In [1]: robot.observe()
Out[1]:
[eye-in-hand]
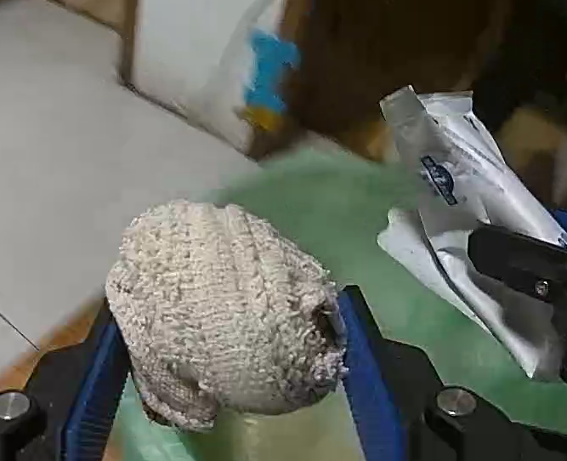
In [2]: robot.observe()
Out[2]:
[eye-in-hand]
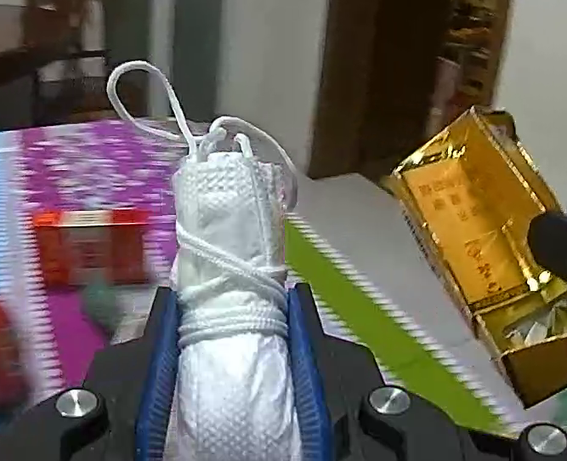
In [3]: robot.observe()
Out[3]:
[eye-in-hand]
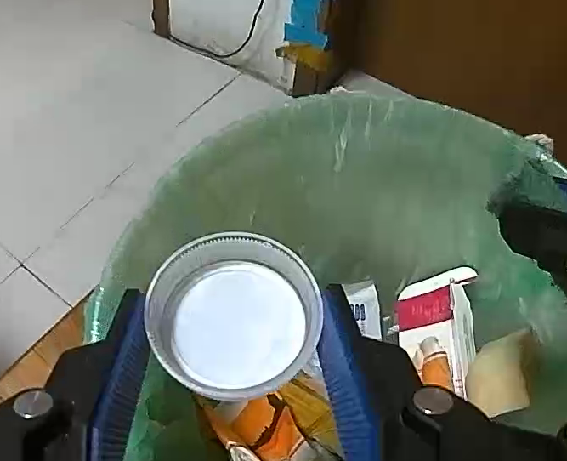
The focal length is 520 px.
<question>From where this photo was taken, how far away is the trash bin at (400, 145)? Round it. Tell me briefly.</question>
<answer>Its depth is about 26 cm.</answer>
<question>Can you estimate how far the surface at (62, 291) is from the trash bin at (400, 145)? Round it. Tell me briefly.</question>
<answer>Close to 84 cm.</answer>
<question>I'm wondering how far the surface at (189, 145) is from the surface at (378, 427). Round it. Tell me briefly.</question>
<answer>Around 116 cm, point to point.</answer>
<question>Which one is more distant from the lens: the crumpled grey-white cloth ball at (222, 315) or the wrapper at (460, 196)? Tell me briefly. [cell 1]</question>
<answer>Looks like the wrapper.</answer>
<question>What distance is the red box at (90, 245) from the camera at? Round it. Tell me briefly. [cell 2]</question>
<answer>About 35 cm.</answer>
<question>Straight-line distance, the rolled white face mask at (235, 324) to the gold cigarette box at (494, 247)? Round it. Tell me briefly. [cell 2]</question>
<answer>About 10 cm, straight-line.</answer>
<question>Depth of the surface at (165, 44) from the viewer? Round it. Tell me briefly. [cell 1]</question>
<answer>134 cm from the camera.</answer>
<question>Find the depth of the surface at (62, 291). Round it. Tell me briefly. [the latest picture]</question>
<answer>93 cm from the camera.</answer>
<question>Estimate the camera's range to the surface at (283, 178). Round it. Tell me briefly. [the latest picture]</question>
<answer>The camera is 25 cm from the surface at (283, 178).</answer>
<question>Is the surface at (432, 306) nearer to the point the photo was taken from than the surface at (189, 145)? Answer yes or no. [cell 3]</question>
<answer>yes</answer>
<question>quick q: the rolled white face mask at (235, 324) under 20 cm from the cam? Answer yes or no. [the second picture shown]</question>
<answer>yes</answer>
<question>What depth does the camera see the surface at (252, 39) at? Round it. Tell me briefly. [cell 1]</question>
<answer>121 cm.</answer>
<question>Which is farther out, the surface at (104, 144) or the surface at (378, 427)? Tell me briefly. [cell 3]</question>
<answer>It's the surface at (104, 144).</answer>
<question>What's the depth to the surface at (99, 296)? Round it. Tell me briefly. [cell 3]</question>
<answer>Its depth is about 16 cm.</answer>
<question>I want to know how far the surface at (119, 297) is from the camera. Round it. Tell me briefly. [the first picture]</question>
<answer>It's about 10 cm away.</answer>
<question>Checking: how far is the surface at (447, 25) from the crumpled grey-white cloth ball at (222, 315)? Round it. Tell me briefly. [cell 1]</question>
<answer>It comes to 131 cm.</answer>
